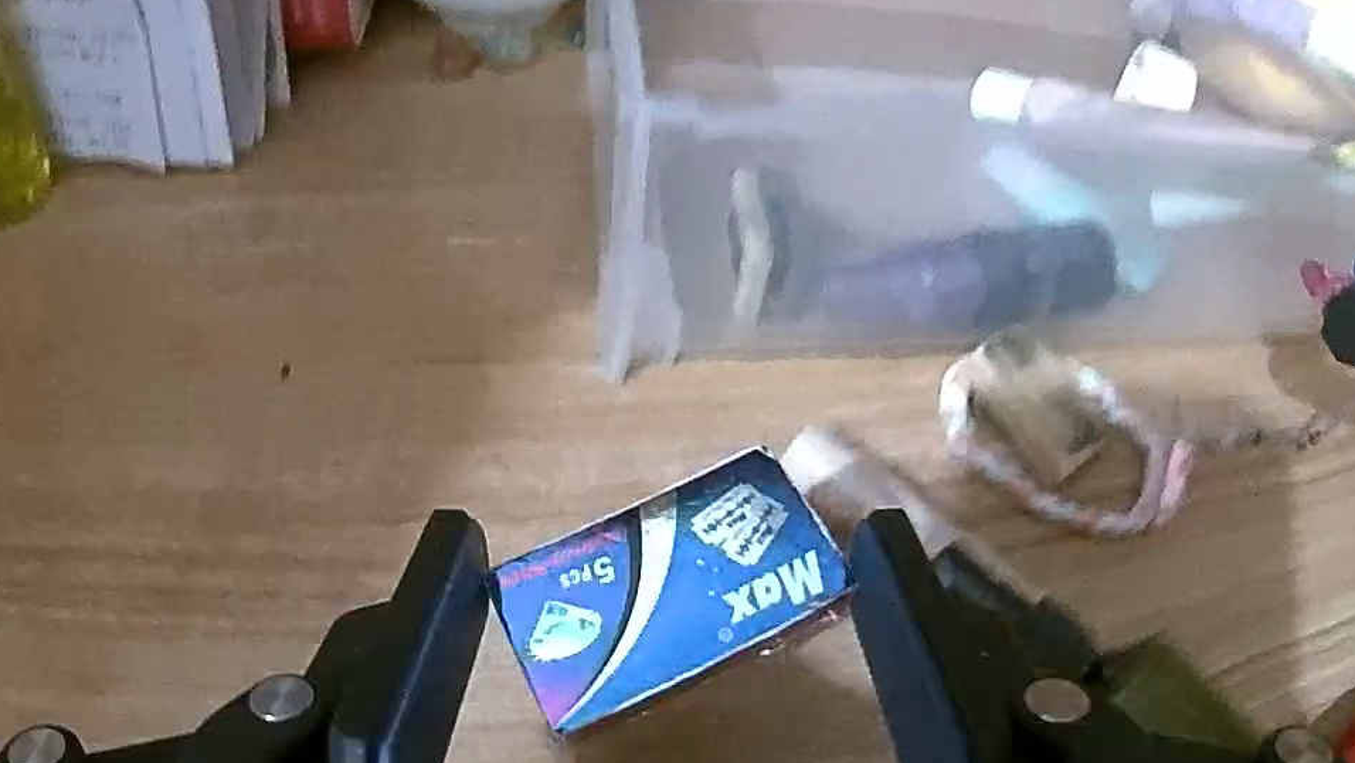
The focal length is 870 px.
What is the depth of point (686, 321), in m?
0.209
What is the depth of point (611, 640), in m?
0.112
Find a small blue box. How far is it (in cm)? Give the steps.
Pixel: (673, 617)
Endpoints: (516, 661), (821, 519)
Size in the image = √((821 − 516)² + (661 − 519)²) = 336 px
Physical size ≈ 4.7 cm
Depth = focal length × physical size / size in the image = 870 × 4.7 / 336 = 12.2 cm
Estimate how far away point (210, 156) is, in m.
0.254
